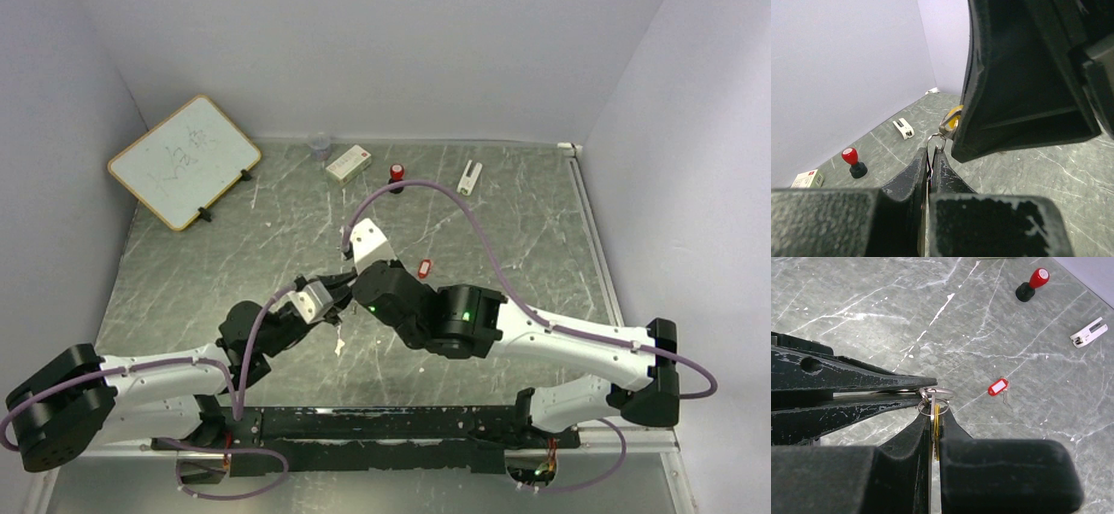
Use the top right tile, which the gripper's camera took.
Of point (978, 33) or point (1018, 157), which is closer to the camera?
point (978, 33)

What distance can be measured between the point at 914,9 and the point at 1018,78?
82.8 centimetres

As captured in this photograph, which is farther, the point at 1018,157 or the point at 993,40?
the point at 1018,157

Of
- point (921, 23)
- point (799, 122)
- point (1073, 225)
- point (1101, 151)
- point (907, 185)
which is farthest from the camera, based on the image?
point (921, 23)

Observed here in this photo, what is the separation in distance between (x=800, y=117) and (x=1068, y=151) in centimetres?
68.8

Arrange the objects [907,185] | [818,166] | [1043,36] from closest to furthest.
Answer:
[1043,36]
[907,185]
[818,166]

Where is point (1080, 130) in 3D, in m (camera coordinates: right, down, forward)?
(0.065, 0.000, 0.097)

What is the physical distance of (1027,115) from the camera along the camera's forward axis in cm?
9.9

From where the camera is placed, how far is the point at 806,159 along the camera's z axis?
61.3 cm

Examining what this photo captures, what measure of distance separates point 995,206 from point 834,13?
71.7 cm

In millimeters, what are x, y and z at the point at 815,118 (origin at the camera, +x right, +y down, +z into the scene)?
(-371, -33, 609)

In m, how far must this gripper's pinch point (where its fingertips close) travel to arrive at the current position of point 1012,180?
0.323

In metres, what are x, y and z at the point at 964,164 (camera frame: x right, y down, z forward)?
(0.054, 0.082, 0.495)

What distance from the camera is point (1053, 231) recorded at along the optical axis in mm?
31

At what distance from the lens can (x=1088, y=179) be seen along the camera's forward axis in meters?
0.391

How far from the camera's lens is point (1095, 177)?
390 millimetres

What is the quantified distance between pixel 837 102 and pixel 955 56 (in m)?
0.458

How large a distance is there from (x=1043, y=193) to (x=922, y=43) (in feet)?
2.346

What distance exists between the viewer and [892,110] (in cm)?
81.9

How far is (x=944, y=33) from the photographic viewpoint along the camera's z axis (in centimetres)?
78.9

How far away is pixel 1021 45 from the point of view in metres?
0.075

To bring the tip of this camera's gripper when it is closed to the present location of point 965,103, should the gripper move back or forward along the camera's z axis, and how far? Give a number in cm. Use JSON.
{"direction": "back", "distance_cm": 4.4}

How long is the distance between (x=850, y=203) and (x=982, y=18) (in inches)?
2.39

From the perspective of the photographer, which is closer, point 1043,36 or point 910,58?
point 1043,36

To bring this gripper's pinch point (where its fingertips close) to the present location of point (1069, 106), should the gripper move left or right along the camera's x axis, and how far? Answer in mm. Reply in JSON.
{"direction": "right", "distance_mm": 52}

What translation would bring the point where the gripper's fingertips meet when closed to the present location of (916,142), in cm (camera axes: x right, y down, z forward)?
(-7.7, 1.8, 46.5)

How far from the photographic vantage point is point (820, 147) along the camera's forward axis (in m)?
0.639
